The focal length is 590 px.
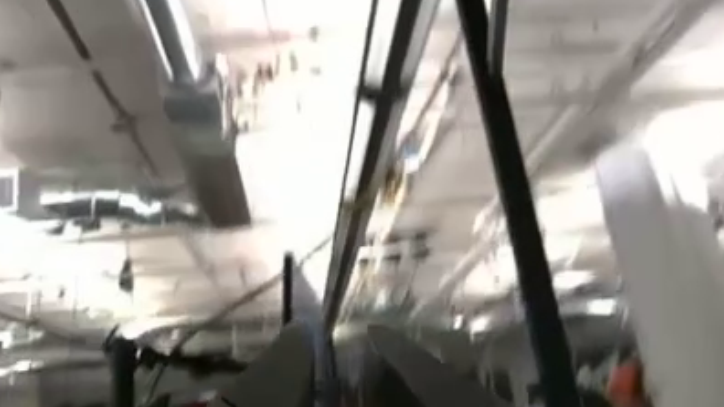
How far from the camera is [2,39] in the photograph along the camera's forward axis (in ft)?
8.66

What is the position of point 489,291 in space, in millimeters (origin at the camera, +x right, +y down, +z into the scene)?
(1055, 751, 5164)

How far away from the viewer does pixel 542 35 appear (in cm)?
319.6

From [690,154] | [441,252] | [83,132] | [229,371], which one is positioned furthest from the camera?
[441,252]

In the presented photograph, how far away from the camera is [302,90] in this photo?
3.19 meters

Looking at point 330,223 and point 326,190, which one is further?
point 330,223

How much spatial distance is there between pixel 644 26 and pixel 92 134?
10.056ft

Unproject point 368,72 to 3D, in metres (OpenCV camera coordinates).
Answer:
(0.017, -0.586, 2.727)

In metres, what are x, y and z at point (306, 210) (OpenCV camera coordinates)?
(-0.424, 0.056, 4.370)

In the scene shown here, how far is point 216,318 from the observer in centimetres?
516.4

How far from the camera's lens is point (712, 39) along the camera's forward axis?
3385 mm

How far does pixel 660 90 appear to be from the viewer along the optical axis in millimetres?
3709

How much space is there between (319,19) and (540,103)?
1582 millimetres

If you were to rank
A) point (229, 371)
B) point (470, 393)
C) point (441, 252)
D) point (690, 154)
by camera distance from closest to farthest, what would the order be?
point (470, 393) < point (229, 371) < point (690, 154) < point (441, 252)

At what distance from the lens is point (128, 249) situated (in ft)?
15.49

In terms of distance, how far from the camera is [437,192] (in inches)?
166.71

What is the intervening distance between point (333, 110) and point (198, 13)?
3.292ft

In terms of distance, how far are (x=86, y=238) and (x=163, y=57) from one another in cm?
245.3

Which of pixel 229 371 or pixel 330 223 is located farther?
pixel 330 223

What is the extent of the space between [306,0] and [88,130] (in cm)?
162.8

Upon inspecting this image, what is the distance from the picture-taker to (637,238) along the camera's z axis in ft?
13.10

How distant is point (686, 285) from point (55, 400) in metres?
4.98

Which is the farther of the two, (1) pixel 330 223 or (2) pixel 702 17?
(1) pixel 330 223
